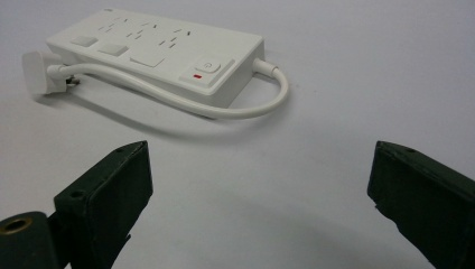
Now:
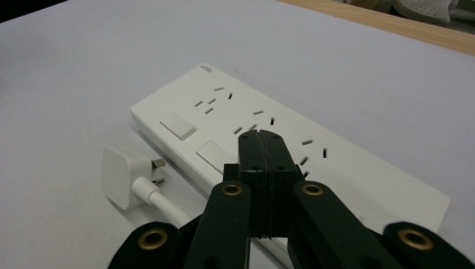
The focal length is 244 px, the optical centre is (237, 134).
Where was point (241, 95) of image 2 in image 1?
[134, 18]
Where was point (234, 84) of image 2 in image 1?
[129, 14]
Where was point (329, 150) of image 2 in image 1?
[192, 31]
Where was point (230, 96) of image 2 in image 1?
[125, 20]
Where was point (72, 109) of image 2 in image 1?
out of view
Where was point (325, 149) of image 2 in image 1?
[189, 31]
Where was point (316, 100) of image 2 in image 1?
[199, 21]
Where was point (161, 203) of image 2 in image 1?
[67, 69]
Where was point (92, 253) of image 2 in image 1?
[24, 128]
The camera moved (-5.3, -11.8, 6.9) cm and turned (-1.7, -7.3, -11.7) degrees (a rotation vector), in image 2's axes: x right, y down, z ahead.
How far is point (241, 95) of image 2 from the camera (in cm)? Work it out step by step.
In image 1: (134, 18)
Lens distortion: small
Corrected for the turn = (134, 18) rotated by (1.7, 7.3, 11.7) degrees = (193, -1)
Shift in y = -1 - 95 = -96 px
Pixels from centre = -1 - 134 = -135 px
Depth = (focal length * move down - pixels from centre * move ahead) / shift = (244 * (-11.8) - (-135) * 6.9) / (-96) = (-2879.2 - (-931.5)) / (-96) = -1947.7 / (-96) = 20.3 cm
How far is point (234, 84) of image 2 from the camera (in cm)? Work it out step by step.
In image 1: (129, 14)
Lens distortion: small
Corrected for the turn = (129, 14) rotated by (1.7, 7.3, 11.7) degrees = (189, -6)
Shift in y = -6 - 84 = -90 px
Pixels from centre = -6 - 134 = -140 px
Depth = (focal length * move down - pixels from centre * move ahead) / shift = (244 * (-11.8) - (-140) * 6.9) / (-90) = (-2879.2 - (-966)) / (-90) = -1913.2 / (-90) = 21.3 cm
